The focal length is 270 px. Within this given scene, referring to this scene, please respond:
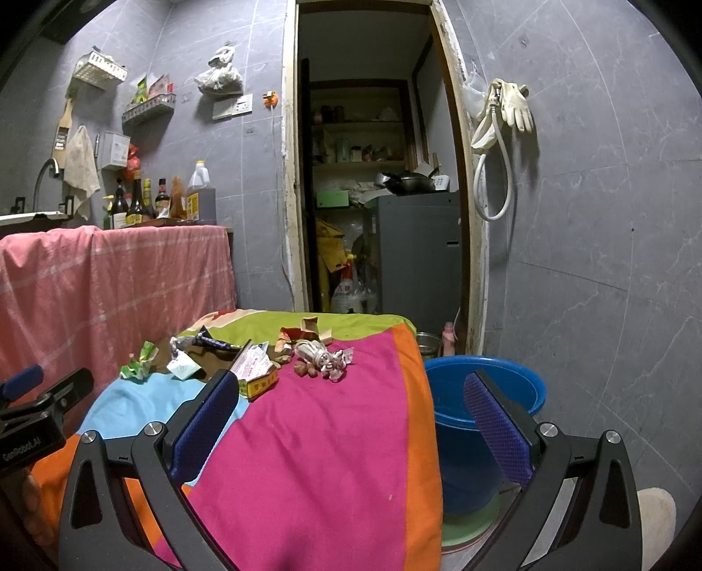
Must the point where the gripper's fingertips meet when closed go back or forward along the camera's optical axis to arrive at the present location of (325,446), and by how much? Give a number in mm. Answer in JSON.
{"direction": "forward", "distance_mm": 90}

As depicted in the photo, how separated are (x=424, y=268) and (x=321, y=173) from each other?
4.101ft

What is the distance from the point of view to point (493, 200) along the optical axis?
88.1 centimetres

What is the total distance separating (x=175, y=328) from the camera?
1.736ft

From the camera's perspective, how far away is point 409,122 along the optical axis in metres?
1.873

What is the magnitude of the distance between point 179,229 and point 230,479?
1.940 feet

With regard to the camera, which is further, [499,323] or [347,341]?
[499,323]

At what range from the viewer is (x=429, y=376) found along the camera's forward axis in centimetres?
52.5

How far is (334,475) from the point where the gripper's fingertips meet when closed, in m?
0.129

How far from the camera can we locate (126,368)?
0.293 metres

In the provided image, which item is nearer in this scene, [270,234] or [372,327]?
[372,327]

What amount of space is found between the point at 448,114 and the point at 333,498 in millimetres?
1796

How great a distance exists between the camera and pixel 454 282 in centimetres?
133.9

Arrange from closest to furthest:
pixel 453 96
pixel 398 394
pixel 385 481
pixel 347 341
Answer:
pixel 385 481
pixel 398 394
pixel 347 341
pixel 453 96

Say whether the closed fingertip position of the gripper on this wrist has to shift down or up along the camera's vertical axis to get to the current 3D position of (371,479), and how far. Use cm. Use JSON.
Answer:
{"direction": "down", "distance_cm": 12.1}

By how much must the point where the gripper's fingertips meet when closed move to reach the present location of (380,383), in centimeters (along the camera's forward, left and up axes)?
(18.0, -3.7, -7.1)

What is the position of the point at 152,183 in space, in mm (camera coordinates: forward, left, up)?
(841, 818, 457)

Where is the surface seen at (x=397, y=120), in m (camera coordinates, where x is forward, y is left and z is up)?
(1.904, -0.409, 1.441)

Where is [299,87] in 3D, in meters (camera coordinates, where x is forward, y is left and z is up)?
(0.883, 0.205, 0.867)

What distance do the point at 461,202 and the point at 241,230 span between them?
0.880 m

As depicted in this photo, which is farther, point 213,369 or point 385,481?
point 213,369

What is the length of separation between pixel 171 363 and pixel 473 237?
1.037 m

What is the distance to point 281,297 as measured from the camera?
0.970 m

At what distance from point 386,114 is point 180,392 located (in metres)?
2.369

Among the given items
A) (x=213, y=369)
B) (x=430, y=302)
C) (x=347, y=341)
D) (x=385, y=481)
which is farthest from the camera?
(x=430, y=302)

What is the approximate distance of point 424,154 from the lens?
184.5 centimetres

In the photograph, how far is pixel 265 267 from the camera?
94.3cm
